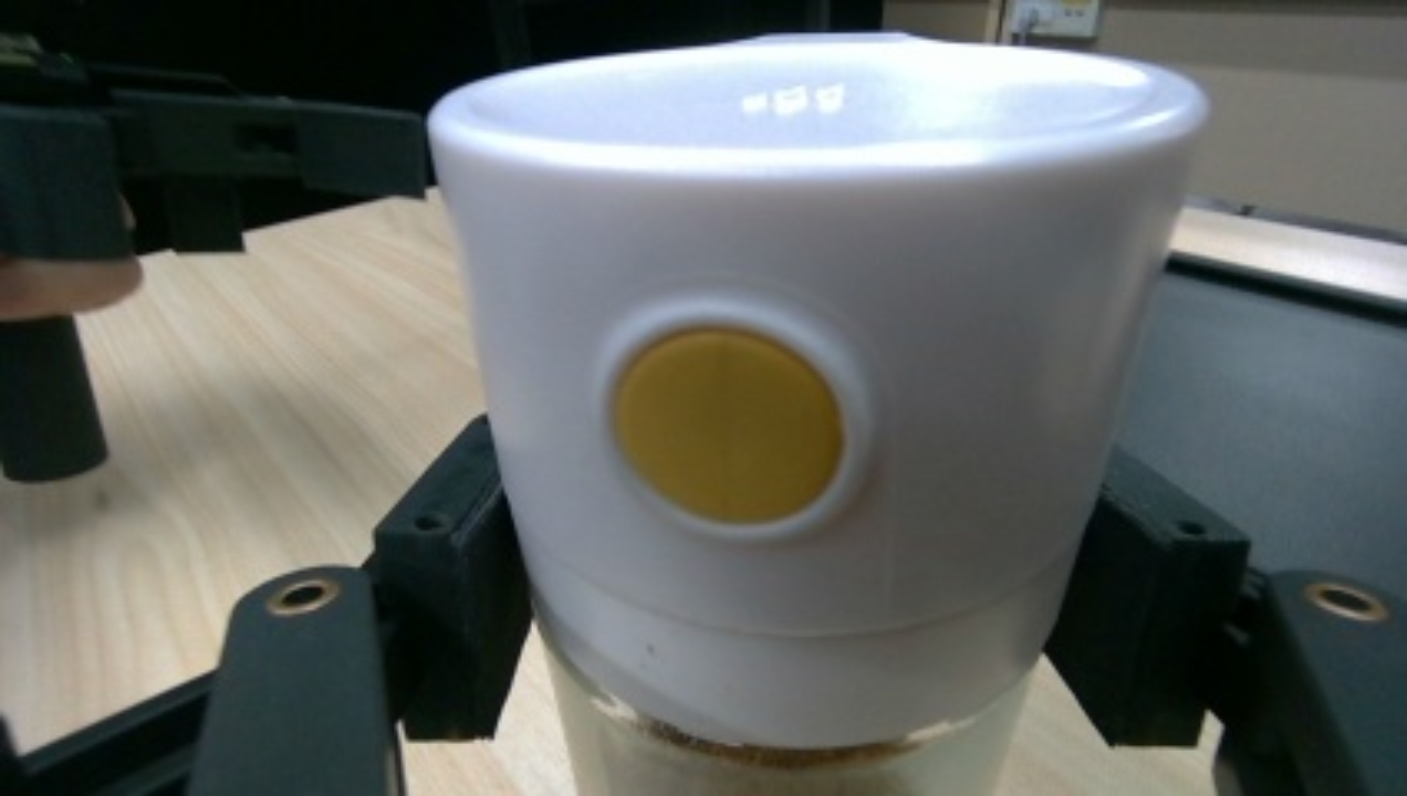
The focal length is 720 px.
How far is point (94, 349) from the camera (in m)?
0.36
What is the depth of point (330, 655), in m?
0.06
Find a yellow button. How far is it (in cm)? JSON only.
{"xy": [725, 426], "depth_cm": 5.3}
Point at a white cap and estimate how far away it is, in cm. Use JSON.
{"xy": [798, 333], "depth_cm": 4.9}
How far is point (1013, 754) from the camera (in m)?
0.17
